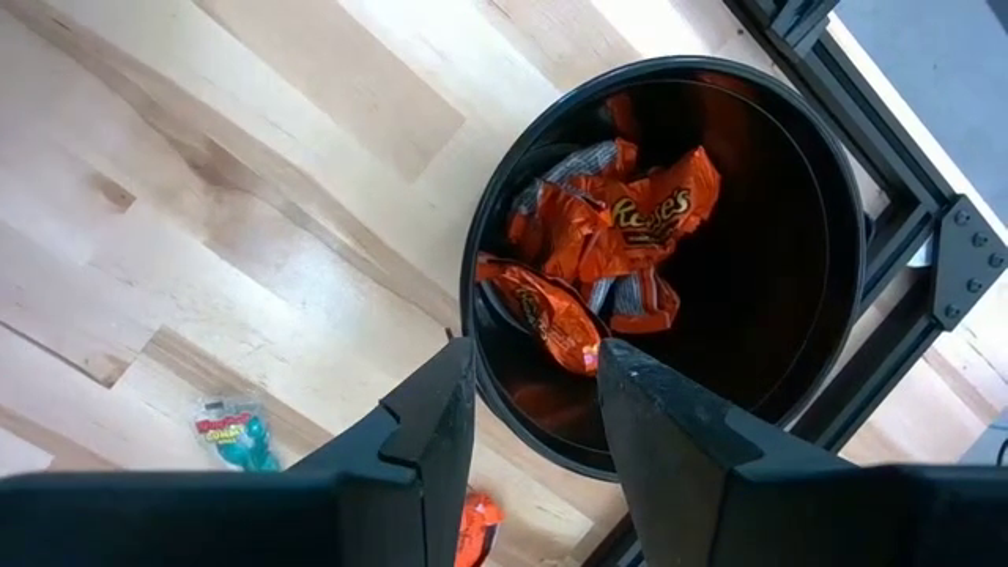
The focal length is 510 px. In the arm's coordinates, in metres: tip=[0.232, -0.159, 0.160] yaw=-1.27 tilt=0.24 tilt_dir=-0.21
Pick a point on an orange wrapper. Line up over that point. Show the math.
Orange wrapper: pixel (541, 300)
Where the gripper would land: (490, 278)
Gap right in the image ≈ 0.023 m
Gap up in the image ≈ -0.010 m
Image right, in the arm's axes = (cos(yaw), sin(yaw)) = (cos(-1.27), sin(-1.27)) = (0.296, -0.955)
Image up, in the arm's axes = (-sin(yaw), cos(yaw)) = (0.955, 0.296)
Move = gap right × image right + gap up × image up = 0.023 × (0.296, -0.955) + (-0.010) × (0.955, 0.296) = (-0.003, -0.025) m
Goal = tip + move = (0.232, -0.159) + (-0.003, -0.025) = (0.229, -0.184) m
Length of the move = √((-0.003)² + (-0.025)²) = 0.025 m
Lined up before moving (within 0.02 m)? 0.025 ≥ 0.02, so no
